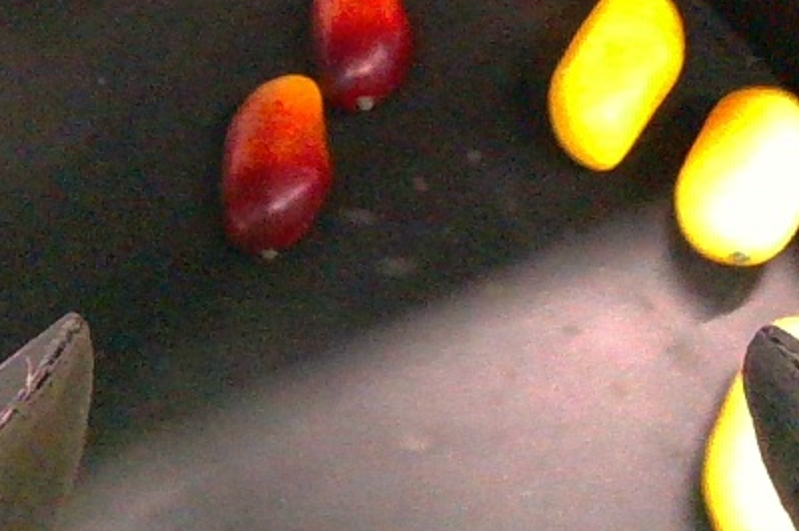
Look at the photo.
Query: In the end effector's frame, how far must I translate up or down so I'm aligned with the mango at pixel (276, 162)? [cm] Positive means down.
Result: +16
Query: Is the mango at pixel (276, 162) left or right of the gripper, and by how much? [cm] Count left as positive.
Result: +5
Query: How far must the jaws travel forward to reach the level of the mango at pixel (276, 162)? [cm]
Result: 33
